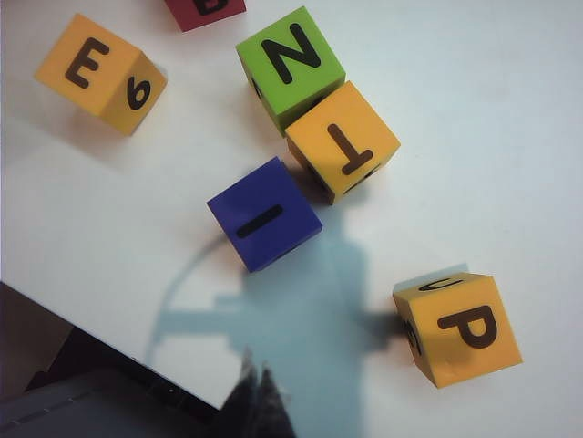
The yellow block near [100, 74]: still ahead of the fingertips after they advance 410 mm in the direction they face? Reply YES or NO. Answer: NO
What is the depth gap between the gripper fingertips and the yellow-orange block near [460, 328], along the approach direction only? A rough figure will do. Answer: 11 cm
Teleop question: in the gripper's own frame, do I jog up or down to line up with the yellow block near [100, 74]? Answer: up
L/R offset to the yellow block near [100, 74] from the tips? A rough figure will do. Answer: 12 cm left
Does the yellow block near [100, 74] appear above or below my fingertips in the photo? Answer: above
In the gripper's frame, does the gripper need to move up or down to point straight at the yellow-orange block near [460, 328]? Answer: down
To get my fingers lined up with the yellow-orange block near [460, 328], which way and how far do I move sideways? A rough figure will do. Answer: 10 cm right
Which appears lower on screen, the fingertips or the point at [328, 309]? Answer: the fingertips
